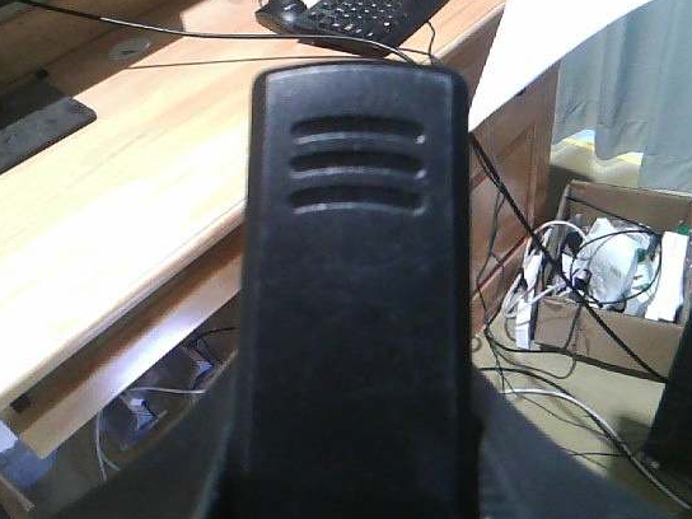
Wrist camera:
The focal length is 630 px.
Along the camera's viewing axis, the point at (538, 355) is 1326 mm out.
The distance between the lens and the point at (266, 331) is 90 mm.
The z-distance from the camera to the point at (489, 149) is 1058 mm.
